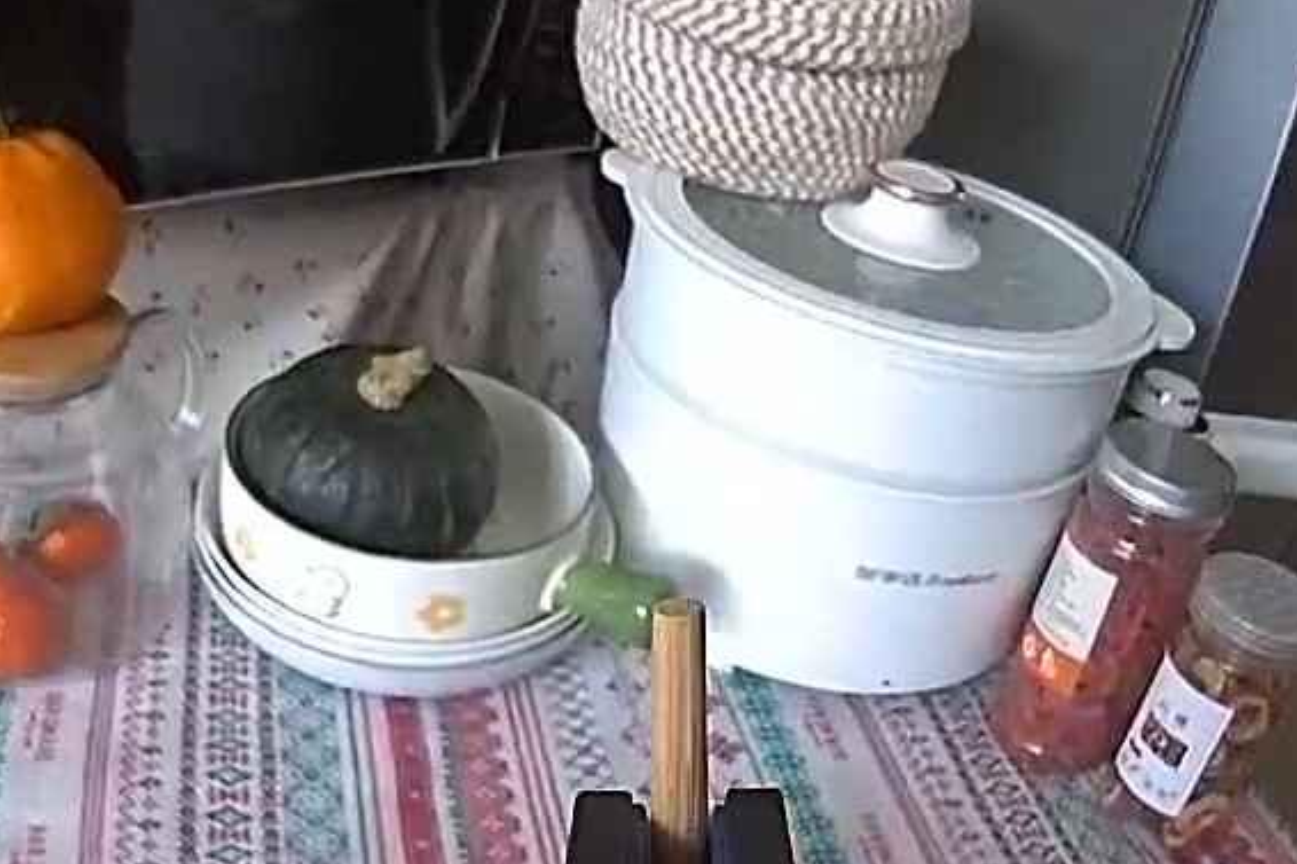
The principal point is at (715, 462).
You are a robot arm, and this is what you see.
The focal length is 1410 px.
Give the 3D coordinates of the squash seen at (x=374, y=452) relative to the camera origin, in m, with the axis convention x right, y down, z forward.
(-0.115, -0.008, 0.520)

